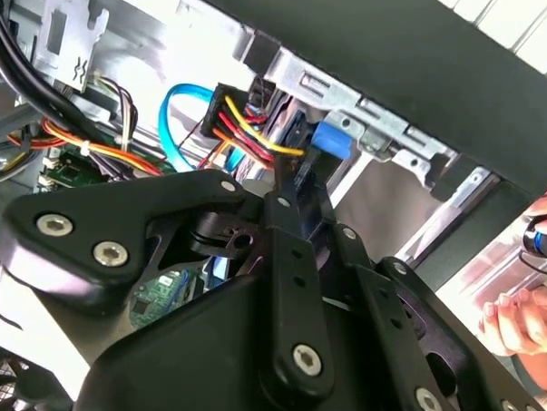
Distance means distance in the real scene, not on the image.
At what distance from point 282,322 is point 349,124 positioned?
0.100m

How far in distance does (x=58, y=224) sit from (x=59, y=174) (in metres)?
0.262

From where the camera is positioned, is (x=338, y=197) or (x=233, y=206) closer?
(x=233, y=206)

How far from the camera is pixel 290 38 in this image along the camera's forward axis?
0.118m

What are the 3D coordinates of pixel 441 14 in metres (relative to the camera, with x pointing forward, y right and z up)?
(0.114, 0.053, 0.060)

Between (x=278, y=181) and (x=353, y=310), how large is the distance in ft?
0.207

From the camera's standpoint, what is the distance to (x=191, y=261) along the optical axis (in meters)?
0.112

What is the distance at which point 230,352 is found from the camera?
67 mm

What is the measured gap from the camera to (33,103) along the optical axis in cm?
19.0

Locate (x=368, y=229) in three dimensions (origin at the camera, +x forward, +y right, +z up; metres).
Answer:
(0.254, 0.067, -0.017)

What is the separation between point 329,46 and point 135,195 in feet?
0.261

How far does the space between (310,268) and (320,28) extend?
3.07 inches

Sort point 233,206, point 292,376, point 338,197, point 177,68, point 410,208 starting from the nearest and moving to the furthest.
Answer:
point 292,376, point 233,206, point 338,197, point 410,208, point 177,68

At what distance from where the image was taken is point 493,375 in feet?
0.287

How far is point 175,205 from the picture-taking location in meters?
0.093

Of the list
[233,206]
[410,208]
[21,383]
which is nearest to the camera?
[233,206]

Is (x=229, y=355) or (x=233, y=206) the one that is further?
(x=233, y=206)

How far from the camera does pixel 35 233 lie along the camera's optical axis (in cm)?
6.6

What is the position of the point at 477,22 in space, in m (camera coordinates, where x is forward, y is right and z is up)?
(0.270, 0.153, 0.138)

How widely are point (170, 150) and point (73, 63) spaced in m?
0.135

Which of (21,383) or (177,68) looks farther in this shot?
(21,383)

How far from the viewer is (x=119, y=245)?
7.2 centimetres

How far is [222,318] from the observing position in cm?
7.4
